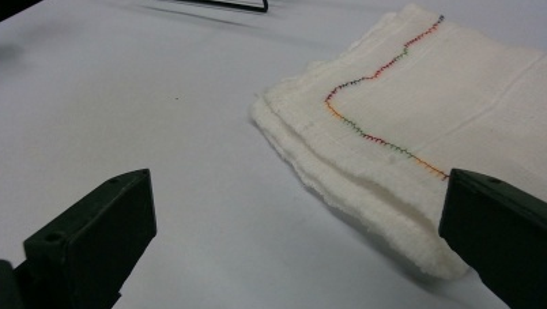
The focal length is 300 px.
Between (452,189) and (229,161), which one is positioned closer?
(452,189)

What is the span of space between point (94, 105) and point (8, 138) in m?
0.08

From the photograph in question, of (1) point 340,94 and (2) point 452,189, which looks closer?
(2) point 452,189

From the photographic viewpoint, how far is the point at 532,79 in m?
0.17

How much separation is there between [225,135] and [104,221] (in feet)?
0.43

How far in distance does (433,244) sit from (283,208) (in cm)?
6.8

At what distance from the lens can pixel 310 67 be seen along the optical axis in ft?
0.72

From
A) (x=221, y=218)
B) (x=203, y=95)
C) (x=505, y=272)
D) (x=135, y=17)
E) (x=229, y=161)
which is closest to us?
(x=505, y=272)

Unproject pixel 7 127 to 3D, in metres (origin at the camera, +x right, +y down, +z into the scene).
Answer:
(-0.239, -0.024, 0.260)

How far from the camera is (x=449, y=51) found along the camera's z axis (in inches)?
7.85

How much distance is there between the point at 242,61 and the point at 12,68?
0.30 meters

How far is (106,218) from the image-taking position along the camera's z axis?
0.220ft

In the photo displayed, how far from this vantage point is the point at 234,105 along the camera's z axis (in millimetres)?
211

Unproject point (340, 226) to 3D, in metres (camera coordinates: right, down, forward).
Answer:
(0.031, 0.034, 0.138)

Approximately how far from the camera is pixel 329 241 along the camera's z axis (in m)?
0.13

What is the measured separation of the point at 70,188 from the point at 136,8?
0.28 meters

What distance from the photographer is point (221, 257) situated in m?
0.14

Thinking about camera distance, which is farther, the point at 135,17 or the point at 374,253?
the point at 135,17

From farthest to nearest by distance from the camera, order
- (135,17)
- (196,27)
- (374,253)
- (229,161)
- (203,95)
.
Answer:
(135,17), (196,27), (203,95), (229,161), (374,253)

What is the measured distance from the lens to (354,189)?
0.15 m

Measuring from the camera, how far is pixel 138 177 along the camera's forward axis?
0.273ft

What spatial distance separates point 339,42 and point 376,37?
0.03 meters

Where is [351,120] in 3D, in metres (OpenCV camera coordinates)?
(0.047, -0.020, 0.178)
